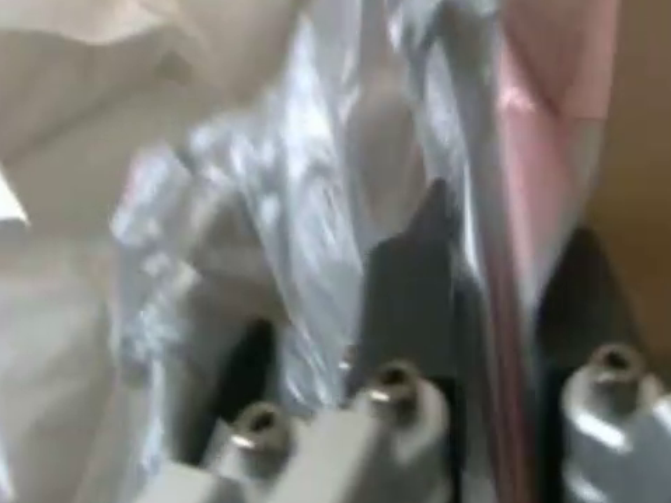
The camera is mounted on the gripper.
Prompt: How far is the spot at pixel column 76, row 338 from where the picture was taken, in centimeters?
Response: 45 centimeters

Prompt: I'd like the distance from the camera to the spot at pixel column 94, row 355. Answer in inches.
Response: 18 inches

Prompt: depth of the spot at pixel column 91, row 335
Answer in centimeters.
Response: 45 centimeters

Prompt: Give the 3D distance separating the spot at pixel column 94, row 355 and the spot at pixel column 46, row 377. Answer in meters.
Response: 0.03 meters

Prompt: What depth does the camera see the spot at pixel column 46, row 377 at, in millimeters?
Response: 439 millimeters

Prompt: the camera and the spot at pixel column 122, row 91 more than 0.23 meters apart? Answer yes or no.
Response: Yes

